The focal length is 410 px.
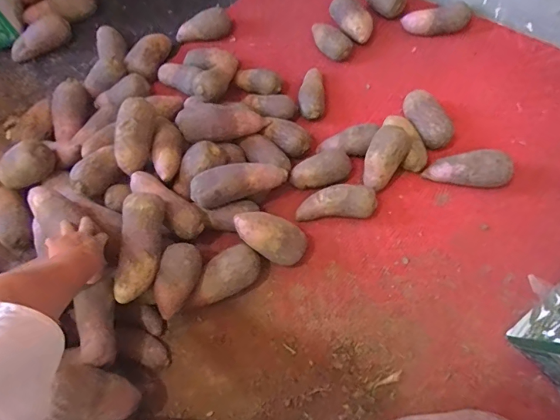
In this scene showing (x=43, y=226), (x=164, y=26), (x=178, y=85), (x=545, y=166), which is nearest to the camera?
(x=43, y=226)

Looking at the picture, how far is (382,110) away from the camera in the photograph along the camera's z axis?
989 mm

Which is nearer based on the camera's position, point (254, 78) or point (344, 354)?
point (344, 354)

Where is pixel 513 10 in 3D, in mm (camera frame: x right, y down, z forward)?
(561, -478, 978)

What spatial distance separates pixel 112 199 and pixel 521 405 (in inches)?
33.05

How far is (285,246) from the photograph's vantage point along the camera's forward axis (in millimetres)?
778

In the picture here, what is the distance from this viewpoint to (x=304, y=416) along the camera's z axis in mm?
713

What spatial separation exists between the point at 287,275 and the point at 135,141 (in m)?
0.397

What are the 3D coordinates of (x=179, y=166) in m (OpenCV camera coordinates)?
(-0.204, -0.088, 0.833)

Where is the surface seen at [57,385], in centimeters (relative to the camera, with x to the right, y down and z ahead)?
(-30.9, 24.4, 56.7)

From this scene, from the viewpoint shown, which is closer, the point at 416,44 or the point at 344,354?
the point at 344,354

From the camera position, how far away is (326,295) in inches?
31.83

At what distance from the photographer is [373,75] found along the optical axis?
102.1 centimetres

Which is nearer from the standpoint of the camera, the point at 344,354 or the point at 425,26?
the point at 344,354

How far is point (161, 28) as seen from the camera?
3.805ft

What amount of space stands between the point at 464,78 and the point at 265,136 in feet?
1.681

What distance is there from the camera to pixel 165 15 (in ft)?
3.784

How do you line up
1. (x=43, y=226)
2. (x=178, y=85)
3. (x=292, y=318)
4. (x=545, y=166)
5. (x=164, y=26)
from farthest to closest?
1. (x=164, y=26)
2. (x=178, y=85)
3. (x=545, y=166)
4. (x=292, y=318)
5. (x=43, y=226)

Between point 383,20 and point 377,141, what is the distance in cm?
42.3

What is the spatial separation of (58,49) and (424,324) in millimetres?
1155

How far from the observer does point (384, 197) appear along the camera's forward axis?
2.908ft

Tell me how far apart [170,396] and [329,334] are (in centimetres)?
30.9

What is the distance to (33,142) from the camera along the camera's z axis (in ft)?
2.623
